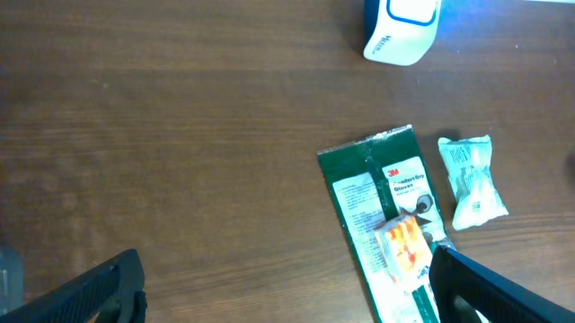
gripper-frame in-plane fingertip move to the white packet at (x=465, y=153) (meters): right 0.23; down 0.09
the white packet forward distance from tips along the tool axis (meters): 0.28
